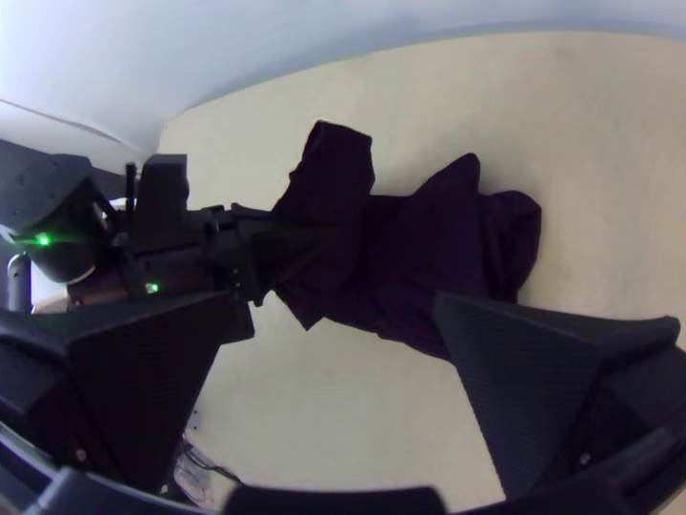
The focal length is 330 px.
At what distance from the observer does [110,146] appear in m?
0.949

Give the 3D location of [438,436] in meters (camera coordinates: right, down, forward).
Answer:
(0.114, 0.218, 0.340)

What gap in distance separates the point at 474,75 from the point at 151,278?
0.414 metres

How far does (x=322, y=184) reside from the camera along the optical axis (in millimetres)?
227

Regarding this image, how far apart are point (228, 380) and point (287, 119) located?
45.7 centimetres

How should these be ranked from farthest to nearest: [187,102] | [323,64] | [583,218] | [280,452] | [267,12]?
[187,102]
[323,64]
[280,452]
[267,12]
[583,218]

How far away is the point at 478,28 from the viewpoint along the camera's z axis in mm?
369

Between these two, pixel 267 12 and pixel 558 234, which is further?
pixel 267 12

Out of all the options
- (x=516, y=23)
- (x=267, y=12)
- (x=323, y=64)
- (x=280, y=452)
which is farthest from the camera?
(x=323, y=64)

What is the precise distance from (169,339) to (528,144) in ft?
1.244

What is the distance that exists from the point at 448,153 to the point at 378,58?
0.194 m

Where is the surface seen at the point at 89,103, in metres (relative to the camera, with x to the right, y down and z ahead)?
(-0.706, -0.399, 0.623)

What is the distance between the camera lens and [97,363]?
0.046 meters

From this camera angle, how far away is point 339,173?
0.228 m

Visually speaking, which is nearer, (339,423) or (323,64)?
(339,423)

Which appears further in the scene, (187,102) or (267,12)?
(187,102)

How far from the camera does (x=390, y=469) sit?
14.32 inches

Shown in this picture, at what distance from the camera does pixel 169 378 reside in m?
0.069

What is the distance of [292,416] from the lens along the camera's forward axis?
447 mm

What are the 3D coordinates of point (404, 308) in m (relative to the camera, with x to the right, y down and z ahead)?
(0.064, 0.054, 0.337)

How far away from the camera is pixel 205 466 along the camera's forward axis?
1.791 feet

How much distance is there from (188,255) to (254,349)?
13.16 inches

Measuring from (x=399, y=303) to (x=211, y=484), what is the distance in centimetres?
59.8
